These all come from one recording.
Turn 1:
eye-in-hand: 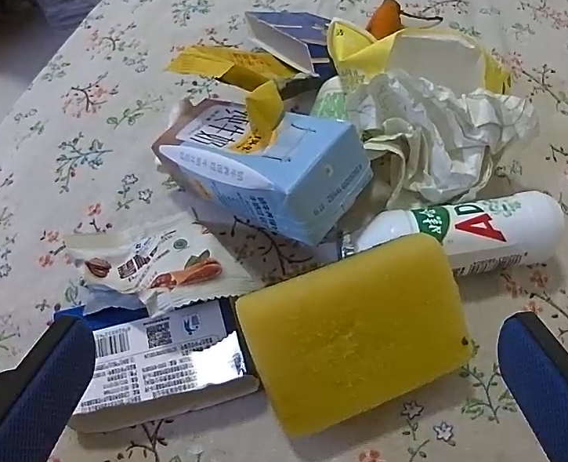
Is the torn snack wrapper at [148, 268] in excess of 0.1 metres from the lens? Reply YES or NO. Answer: YES.
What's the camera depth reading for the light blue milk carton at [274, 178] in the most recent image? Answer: It's about 0.202 metres away.
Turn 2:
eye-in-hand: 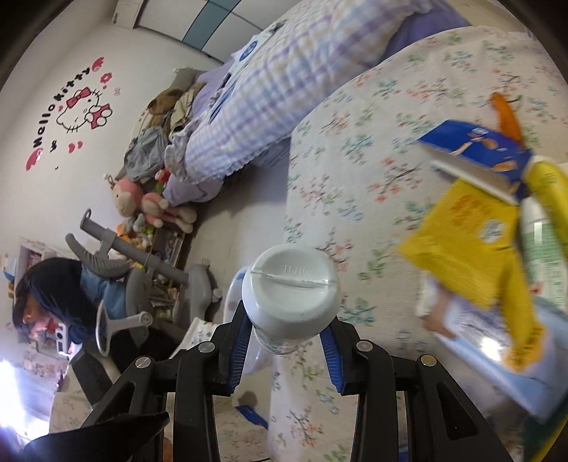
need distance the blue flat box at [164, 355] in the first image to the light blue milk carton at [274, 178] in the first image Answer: I'd say 0.091 metres.
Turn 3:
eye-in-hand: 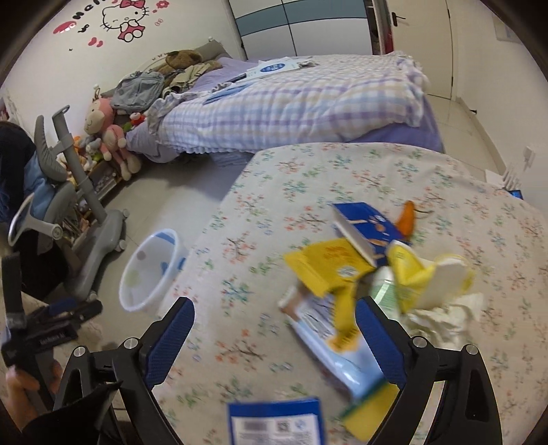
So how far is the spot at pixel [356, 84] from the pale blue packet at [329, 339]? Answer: About 0.512 metres, straight-line.
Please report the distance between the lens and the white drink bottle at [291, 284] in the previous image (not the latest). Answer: Roughly 0.080 metres.
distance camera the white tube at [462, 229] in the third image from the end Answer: The camera is 0.215 metres from the white tube at [462, 229] in the third image from the end.
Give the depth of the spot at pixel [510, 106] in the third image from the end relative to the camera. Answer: About 0.227 metres.
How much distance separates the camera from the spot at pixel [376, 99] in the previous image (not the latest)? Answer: About 0.230 metres from the camera.
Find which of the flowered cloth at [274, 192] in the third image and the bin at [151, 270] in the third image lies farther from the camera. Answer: The farther one is the bin.
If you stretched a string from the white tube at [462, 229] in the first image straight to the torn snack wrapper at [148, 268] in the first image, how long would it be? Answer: 0.151 metres
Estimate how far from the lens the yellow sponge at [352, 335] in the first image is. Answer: About 0.183 metres from the camera.
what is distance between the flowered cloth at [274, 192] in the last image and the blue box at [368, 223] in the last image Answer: Approximately 0.176 metres.
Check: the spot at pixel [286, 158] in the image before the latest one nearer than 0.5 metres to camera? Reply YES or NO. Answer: NO.
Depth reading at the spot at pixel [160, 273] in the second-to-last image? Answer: The spot at pixel [160, 273] in the second-to-last image sits about 1.045 metres away.
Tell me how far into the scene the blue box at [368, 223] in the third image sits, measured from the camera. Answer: It's 0.248 metres away.
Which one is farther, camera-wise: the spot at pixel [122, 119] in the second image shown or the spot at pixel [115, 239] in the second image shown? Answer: The spot at pixel [122, 119] in the second image shown is farther.
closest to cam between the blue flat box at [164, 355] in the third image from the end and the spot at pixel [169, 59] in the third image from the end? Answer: Should be the blue flat box at [164, 355] in the third image from the end.
